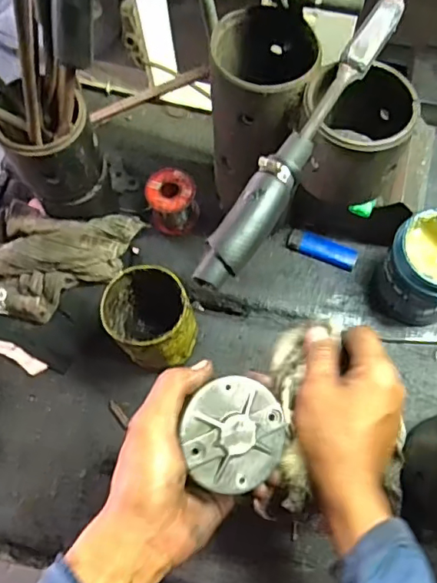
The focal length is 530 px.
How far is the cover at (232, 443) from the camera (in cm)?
36.6
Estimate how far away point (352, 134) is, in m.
0.39
